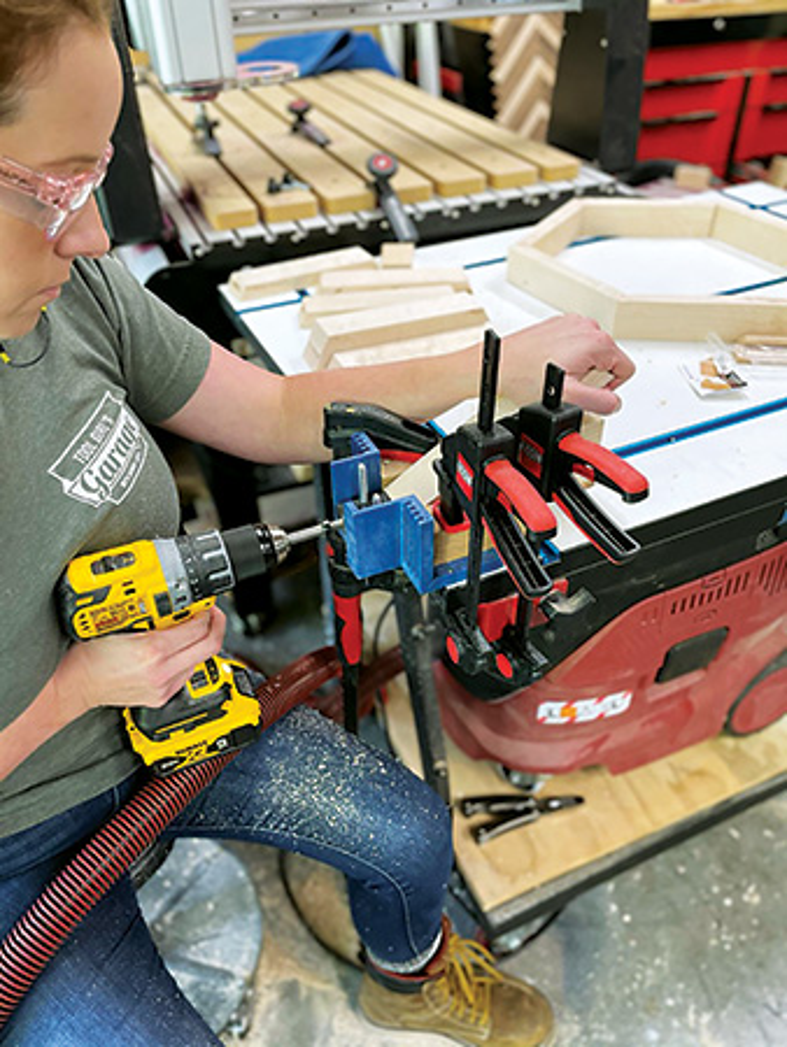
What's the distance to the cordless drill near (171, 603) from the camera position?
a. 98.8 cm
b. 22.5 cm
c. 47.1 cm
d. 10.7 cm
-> a
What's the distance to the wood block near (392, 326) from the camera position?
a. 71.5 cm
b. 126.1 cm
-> b
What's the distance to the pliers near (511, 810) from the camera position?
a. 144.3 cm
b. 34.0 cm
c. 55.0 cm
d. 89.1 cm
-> a
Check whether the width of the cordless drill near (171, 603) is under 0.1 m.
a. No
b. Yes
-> a
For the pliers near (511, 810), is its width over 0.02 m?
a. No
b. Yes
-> b
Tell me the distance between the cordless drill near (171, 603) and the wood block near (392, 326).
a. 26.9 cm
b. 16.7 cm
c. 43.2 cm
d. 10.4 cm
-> c
